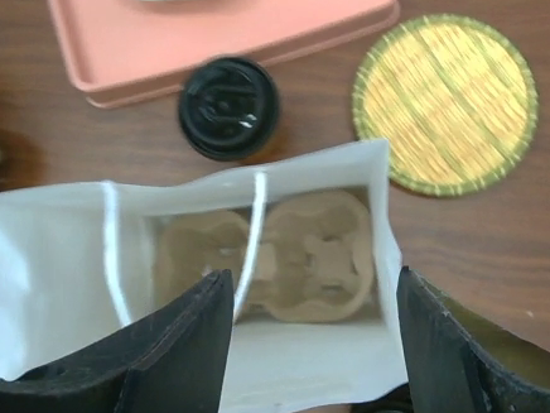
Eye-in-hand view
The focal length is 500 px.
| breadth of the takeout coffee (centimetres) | 8.5 |
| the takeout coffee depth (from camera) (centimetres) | 41.2 |
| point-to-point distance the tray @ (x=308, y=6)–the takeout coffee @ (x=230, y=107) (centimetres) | 16.7 |
